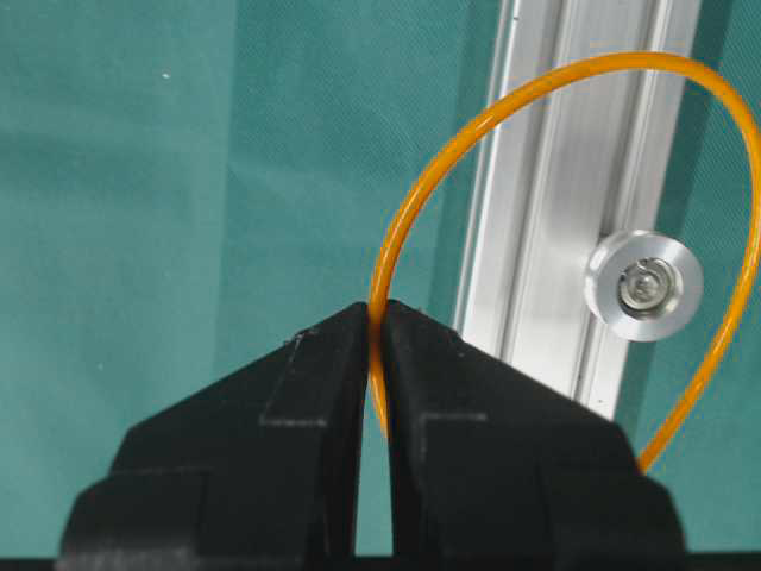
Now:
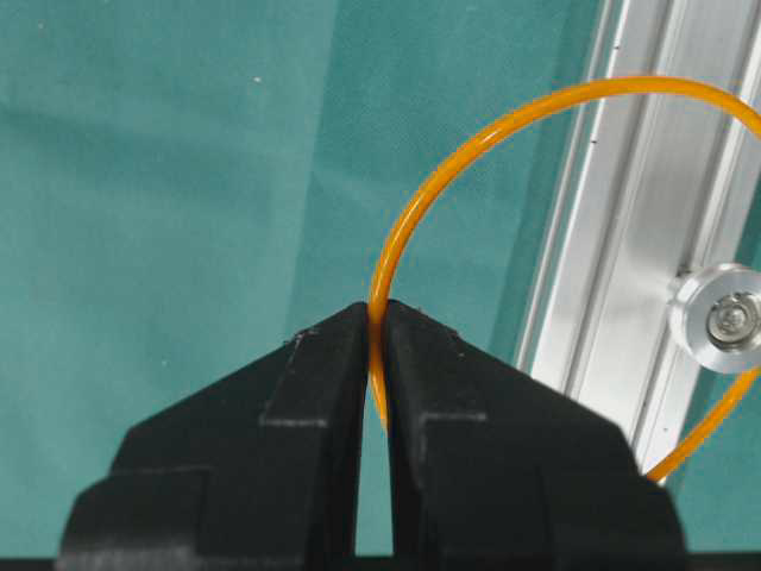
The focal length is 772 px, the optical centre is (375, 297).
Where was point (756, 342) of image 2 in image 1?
[670, 307]
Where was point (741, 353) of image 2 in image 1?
[655, 321]
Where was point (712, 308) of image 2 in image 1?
[620, 277]
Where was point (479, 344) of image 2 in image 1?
hidden
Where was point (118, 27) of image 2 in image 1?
[21, 32]
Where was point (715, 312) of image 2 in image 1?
[624, 280]
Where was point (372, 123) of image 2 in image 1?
[285, 111]
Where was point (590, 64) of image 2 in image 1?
[497, 36]
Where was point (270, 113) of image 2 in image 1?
[181, 108]
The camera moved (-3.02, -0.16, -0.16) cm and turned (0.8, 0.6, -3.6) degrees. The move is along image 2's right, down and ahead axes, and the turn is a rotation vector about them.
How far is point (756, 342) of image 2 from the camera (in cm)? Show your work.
In image 1: (670, 307)
Lens distortion: small
With the camera's turn undone = (670, 307) rotated by (-0.8, -0.6, 3.6) degrees = (659, 336)
Parallax in x = 659 - 756 = -97 px
Pixels from centre = 659 - 375 = 284 px
Depth = (focal length * move right - pixels from centre * move ahead) / parallax = (772 * (-3.02) - 284 * (-0.16)) / (-97) = (-2331.44 - (-45.44)) / (-97) = -2286 / (-97) = 23.6 cm
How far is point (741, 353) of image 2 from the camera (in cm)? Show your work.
In image 1: (655, 321)
Lens distortion: small
With the camera's turn undone = (655, 321) rotated by (-0.8, -0.6, 3.6) degrees = (644, 349)
Parallax in x = 644 - 741 = -97 px
Pixels from centre = 644 - 375 = 269 px
Depth = (focal length * move right - pixels from centre * move ahead) / parallax = (772 * (-3.02) - 269 * (-0.16)) / (-97) = (-2331.44 - (-43.04)) / (-97) = -2288.4 / (-97) = 23.6 cm
